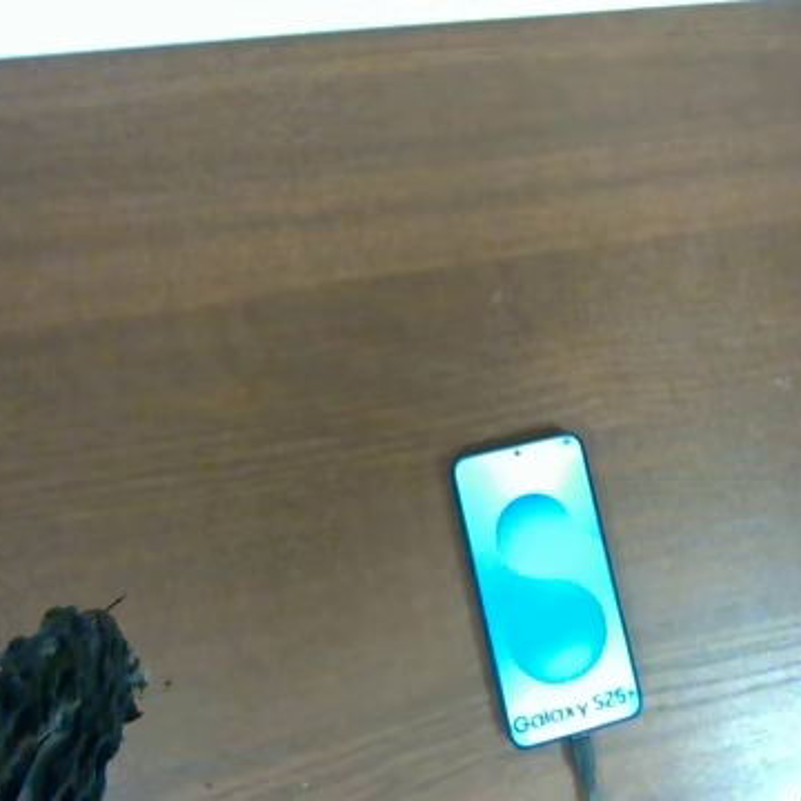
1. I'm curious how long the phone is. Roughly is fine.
Around 16cm
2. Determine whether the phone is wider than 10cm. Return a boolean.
False
